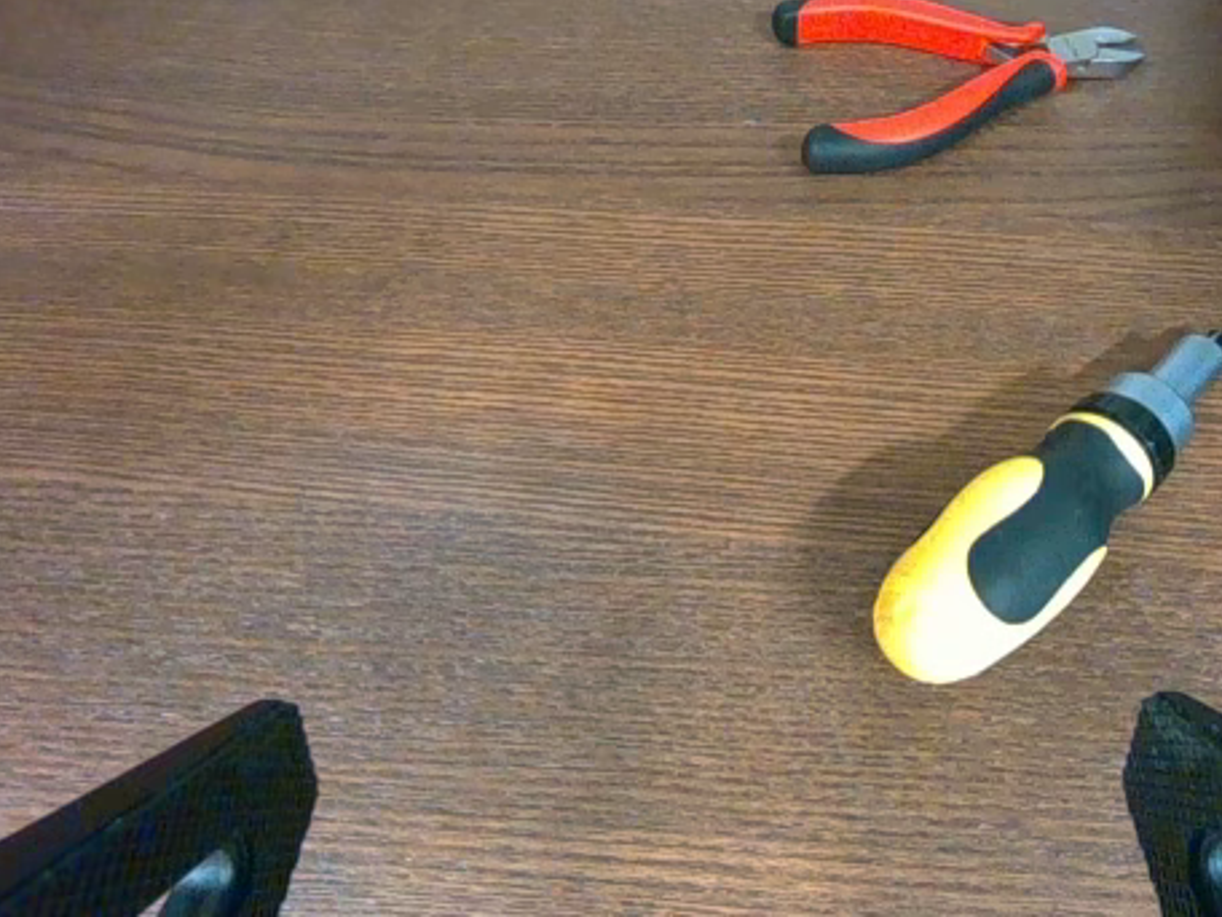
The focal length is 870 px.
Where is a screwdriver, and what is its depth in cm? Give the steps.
Pixel: (1006, 556)
Edges: (1019, 459), (1106, 546)
Size in pixels = √((1106 - 1019)² + (546 - 459)²) = 123 px
Real size ≈ 2.4 cm
Distance = focal length × real size / size in pixels = 870 × 2.4 / 123 = 17.0 cm
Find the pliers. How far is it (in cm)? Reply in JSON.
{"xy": [1030, 57], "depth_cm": 25.2}
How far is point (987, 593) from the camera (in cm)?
16.0
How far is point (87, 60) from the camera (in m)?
0.28
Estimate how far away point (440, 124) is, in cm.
26.5
